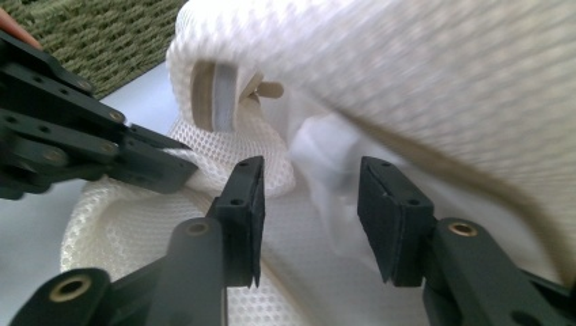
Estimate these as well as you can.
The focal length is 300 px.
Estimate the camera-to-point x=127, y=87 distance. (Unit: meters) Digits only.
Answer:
0.257
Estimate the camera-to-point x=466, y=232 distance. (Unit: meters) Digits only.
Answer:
0.067
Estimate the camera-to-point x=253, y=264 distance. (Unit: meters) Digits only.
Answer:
0.078
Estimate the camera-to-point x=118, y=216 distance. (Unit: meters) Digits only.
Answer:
0.158
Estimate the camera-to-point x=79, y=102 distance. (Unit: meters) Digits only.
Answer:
0.138
